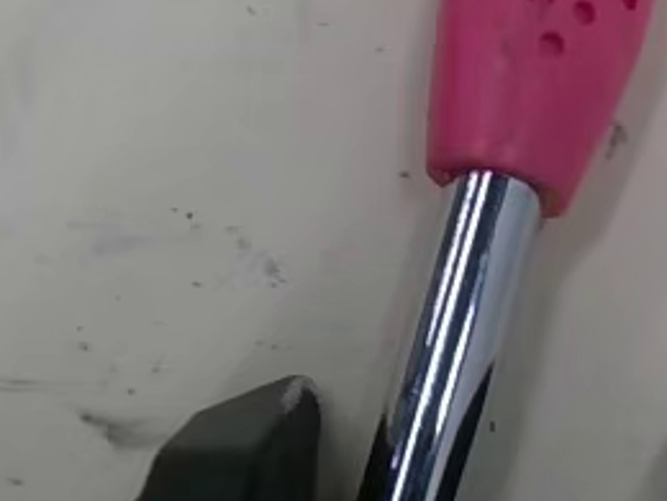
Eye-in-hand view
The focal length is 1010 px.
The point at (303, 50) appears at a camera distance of 4 inches.
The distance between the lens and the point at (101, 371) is 4 inches.
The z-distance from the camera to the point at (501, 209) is 4 inches.
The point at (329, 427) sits 4 inches from the camera.
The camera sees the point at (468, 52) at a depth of 4 inches.
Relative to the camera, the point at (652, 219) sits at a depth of 4 inches.
